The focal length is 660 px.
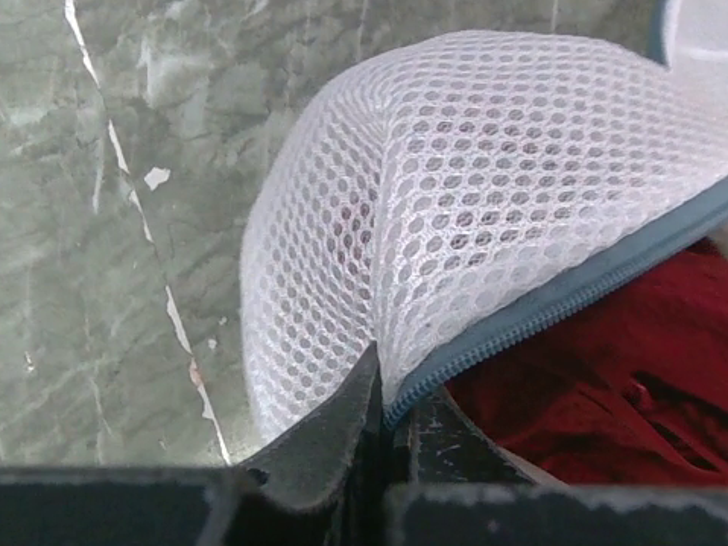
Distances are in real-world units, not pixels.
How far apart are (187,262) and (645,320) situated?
15.6 cm

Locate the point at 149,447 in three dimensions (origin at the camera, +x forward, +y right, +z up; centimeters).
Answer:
(23.9, -7.5, -6.2)

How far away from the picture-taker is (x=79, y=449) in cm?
23.5

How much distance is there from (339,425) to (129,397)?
16.3cm

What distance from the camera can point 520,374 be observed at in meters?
0.157

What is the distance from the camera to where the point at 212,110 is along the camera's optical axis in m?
0.232

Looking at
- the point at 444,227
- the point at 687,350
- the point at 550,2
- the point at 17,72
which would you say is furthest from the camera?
the point at 550,2

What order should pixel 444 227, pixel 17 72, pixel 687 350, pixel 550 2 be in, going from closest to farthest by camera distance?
pixel 444 227 < pixel 687 350 < pixel 17 72 < pixel 550 2

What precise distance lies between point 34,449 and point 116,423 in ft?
0.089

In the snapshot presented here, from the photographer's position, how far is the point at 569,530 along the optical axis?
3.2 centimetres

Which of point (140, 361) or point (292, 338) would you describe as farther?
point (140, 361)

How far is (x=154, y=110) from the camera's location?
0.751 ft

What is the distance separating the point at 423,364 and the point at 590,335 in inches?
2.40

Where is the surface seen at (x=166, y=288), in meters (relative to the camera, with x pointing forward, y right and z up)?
(0.235, -0.068, -0.005)

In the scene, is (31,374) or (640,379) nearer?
(640,379)

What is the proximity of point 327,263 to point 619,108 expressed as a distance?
0.217ft

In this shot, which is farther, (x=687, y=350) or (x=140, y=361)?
(x=140, y=361)

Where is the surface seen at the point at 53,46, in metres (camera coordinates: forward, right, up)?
(0.222, -0.099, 0.073)

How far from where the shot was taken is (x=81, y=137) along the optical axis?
22.6 centimetres

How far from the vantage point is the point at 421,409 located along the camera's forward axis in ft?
0.329

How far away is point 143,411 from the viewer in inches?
9.36

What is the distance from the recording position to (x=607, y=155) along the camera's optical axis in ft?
0.382
